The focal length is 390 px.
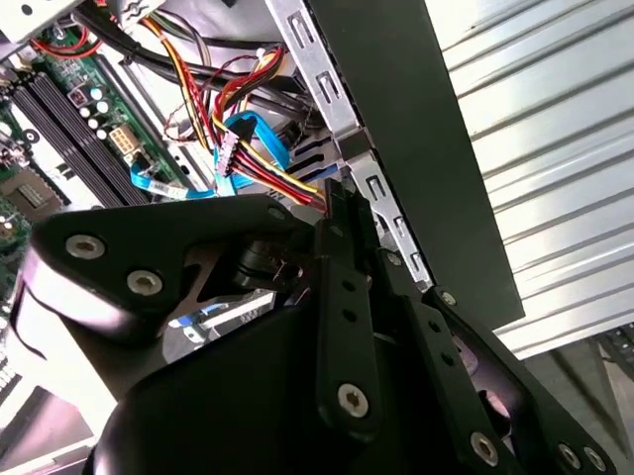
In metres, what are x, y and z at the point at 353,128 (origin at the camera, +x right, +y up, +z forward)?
(0.015, 0.043, 0.158)

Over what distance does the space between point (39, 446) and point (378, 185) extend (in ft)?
1.042

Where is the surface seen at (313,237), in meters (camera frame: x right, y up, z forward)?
(-0.001, 0.000, 0.119)

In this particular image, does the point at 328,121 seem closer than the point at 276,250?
No

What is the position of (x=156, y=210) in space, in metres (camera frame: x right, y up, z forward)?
(-0.036, 0.006, 0.088)

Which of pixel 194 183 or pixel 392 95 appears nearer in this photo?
pixel 392 95

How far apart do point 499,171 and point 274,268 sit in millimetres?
304

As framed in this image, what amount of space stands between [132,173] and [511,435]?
0.270 m

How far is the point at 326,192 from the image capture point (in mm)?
150

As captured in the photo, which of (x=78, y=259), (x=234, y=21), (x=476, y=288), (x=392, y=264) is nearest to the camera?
(x=78, y=259)

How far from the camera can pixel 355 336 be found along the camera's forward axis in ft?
0.257

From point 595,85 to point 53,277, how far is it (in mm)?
389

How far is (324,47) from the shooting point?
14.0 centimetres

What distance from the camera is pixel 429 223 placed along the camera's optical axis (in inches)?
6.85

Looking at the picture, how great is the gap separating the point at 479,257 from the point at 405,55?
0.322 ft

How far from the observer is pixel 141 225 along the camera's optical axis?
0.269ft

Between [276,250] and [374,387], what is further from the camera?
[276,250]

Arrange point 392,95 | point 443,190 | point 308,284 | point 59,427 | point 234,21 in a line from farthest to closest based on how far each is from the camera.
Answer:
point 59,427
point 234,21
point 443,190
point 392,95
point 308,284

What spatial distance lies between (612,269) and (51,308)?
19.46 inches

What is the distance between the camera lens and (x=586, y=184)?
0.358 meters

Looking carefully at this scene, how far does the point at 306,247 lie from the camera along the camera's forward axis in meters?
0.118

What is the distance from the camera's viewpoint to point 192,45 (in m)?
0.277

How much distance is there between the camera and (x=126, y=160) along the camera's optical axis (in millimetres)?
307
